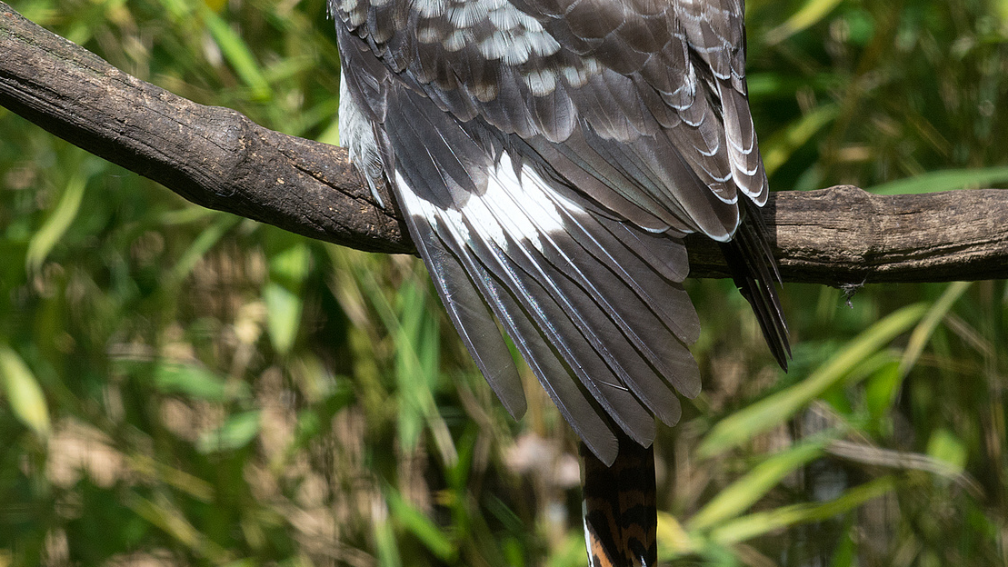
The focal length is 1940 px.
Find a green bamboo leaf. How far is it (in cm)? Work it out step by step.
Pixel: (808, 388)
Edges: (699, 452), (925, 305)
Size in the image = sqrt((925 - 699)**2 + (452 - 305)**2) = 270 px
Actual size ~ 12.0 cm
Distance from the camera = focal length * actual size / size in the image = 1940 * 12.0 / 270 = 86.2 cm
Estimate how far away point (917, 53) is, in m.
0.931
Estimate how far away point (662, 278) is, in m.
0.691
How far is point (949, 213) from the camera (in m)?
0.727
